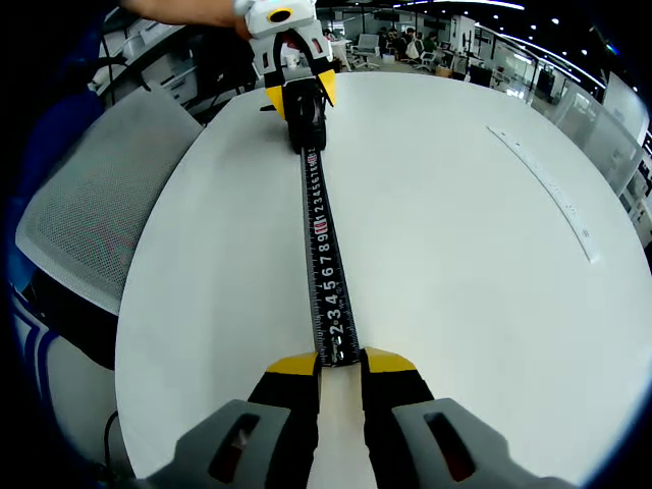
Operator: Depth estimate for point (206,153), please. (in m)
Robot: approx. 0.293 m
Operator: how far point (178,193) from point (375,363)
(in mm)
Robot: approx. 312 mm
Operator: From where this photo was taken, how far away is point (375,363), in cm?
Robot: approx. 8.8 cm
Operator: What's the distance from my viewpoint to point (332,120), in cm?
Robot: approx. 29.4 cm
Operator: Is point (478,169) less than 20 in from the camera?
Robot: yes
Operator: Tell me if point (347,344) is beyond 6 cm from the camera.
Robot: yes
